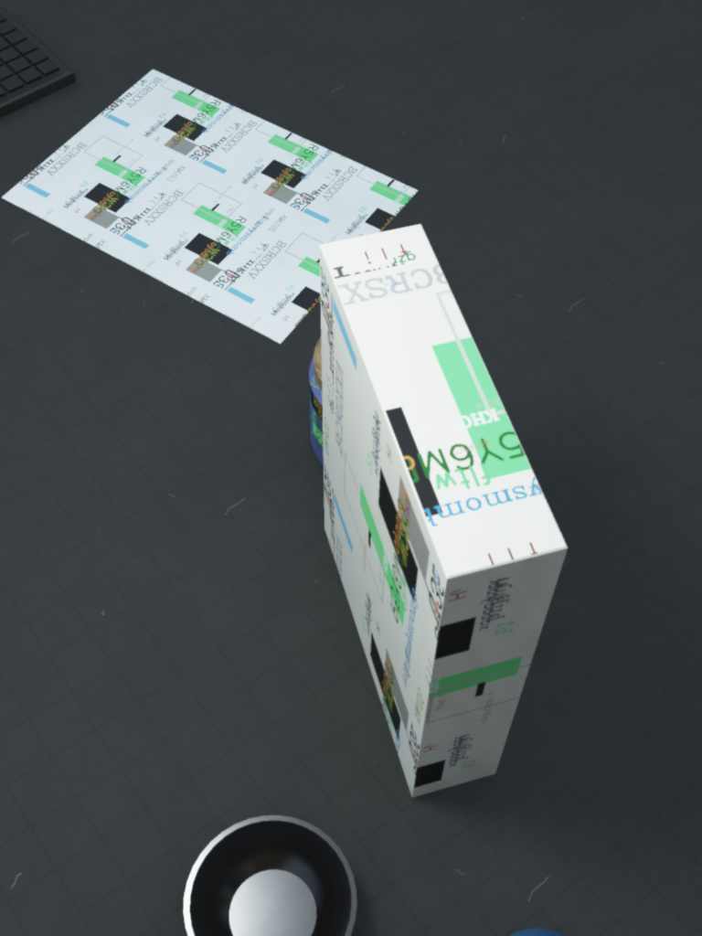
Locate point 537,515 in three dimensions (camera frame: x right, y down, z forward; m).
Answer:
(0.082, 0.021, 0.519)

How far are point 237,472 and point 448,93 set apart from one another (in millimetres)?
464

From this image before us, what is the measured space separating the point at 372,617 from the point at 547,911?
0.20 metres

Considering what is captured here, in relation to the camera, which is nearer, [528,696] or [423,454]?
[423,454]

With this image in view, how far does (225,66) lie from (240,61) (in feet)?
0.05

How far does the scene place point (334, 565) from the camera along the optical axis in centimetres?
83.0

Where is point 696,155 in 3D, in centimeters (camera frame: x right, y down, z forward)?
(31.2, -28.2, 106.9)

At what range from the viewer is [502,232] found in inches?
39.88

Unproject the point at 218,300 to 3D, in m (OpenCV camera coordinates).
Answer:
(-0.108, -0.137, 0.967)

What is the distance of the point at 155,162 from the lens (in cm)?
105.8

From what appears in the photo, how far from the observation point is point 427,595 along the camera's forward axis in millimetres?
550

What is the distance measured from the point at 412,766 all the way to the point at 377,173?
560mm

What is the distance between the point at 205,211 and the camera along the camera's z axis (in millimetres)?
1023

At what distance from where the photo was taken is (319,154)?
3.494 ft

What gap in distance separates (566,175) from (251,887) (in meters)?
0.67

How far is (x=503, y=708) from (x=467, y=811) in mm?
114

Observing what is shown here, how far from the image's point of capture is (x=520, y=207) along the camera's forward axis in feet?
3.38

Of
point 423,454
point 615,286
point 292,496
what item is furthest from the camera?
point 615,286

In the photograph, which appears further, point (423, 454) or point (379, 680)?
point (379, 680)

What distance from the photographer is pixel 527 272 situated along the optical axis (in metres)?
0.99

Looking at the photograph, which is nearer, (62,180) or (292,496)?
(292,496)

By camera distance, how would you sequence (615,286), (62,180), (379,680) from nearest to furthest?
(379,680) < (615,286) < (62,180)

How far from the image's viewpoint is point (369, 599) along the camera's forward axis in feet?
2.36
